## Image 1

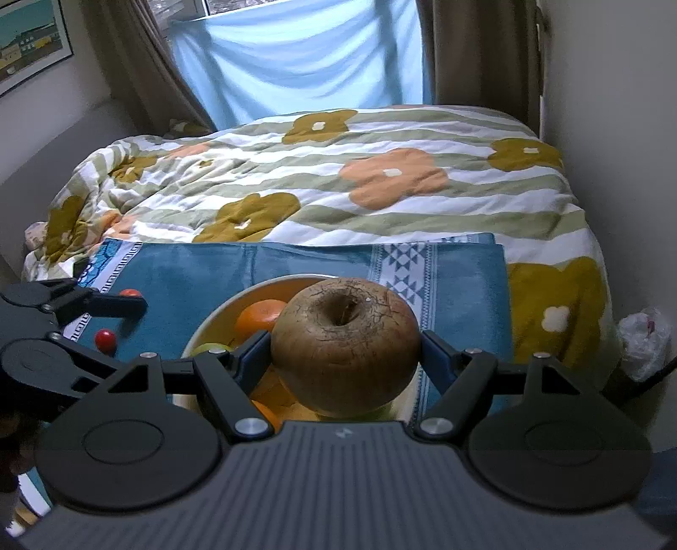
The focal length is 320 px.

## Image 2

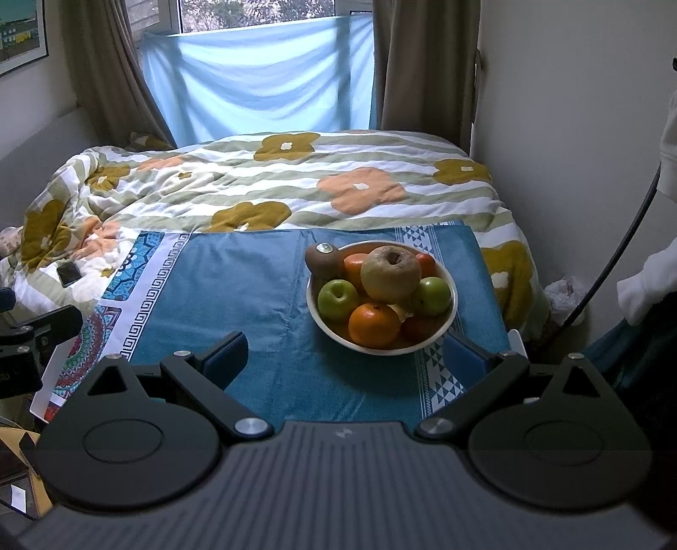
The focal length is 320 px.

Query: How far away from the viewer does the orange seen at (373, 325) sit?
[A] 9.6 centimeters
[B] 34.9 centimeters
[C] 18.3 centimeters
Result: B
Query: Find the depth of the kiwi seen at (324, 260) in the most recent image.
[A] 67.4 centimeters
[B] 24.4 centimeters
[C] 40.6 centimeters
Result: C
